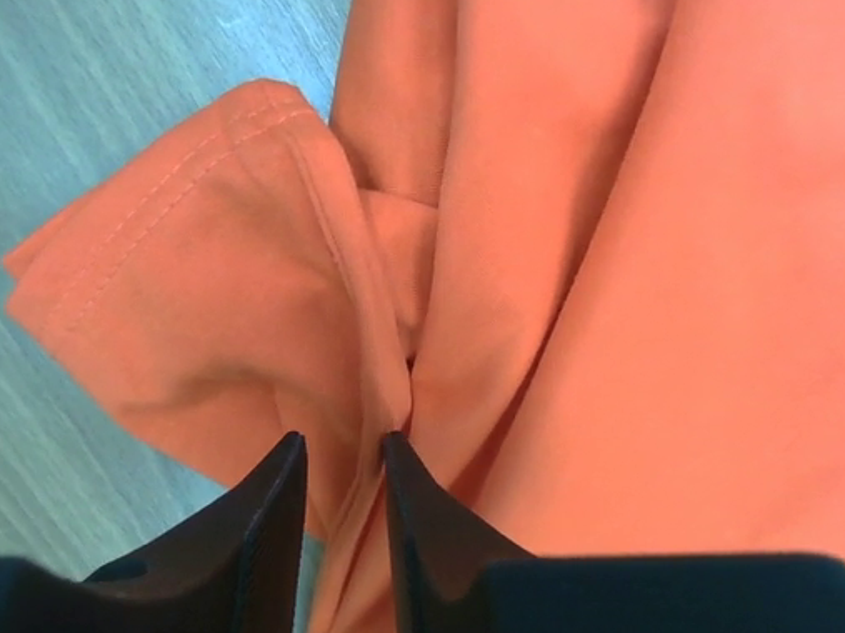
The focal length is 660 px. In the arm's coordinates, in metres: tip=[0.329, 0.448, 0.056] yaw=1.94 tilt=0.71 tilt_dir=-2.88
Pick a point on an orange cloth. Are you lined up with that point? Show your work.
Orange cloth: pixel (580, 242)
Spot straight below the gripper: (343, 443)
Gap right in the image ≈ 0.046 m
Gap up in the image ≈ 0.044 m
Image right, in the arm's axes = (cos(yaw), sin(yaw)) = (cos(1.94), sin(1.94)) = (-0.361, 0.933)
Image up, in the arm's axes = (-sin(yaw), cos(yaw)) = (-0.933, -0.361)
Move = gap right · image right + gap up · image up = 0.046 · (-0.361, 0.933) + 0.044 · (-0.933, -0.361) = (-0.058, 0.027) m
Goal = tip + move = (0.329, 0.448) + (-0.058, 0.027) = (0.271, 0.475) m
Distance to move = √((-0.058)² + 0.027²) = 0.064 m
Lined up (within 0.02 m)? 0.064 ≥ 0.02, so no
